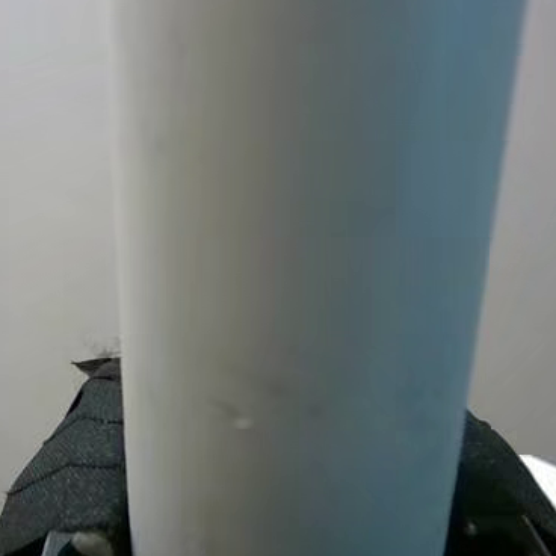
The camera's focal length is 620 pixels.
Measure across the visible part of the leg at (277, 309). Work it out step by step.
Physical size ≈ 3.7 cm
Endpoints: (120, 309), (479, 309)
Size in the image = 479 − 120 = 359 px
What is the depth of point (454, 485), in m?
0.07
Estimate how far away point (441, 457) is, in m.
0.06
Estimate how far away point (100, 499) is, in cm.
6.5
